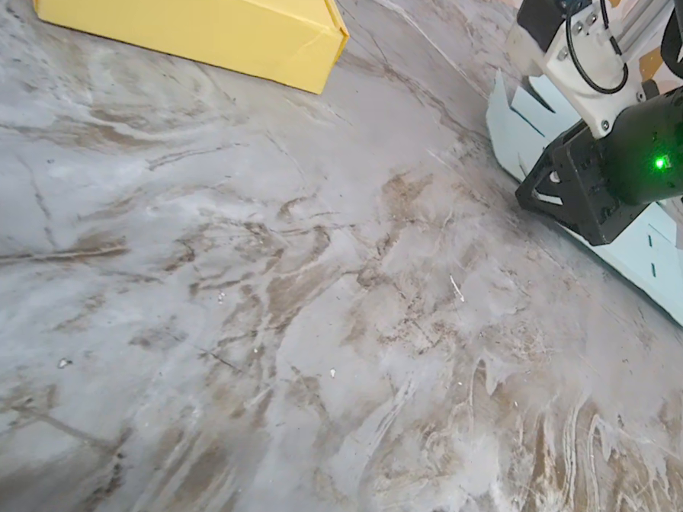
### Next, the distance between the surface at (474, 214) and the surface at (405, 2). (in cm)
24 cm or so.

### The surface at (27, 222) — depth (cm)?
Roughly 23 cm from the viewpoint.

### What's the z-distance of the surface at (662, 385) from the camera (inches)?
14 in from the camera.

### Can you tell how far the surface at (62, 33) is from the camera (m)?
Its depth is about 0.30 m.

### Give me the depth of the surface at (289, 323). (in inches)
Somewhere near 10 in.

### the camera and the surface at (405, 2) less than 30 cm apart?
no

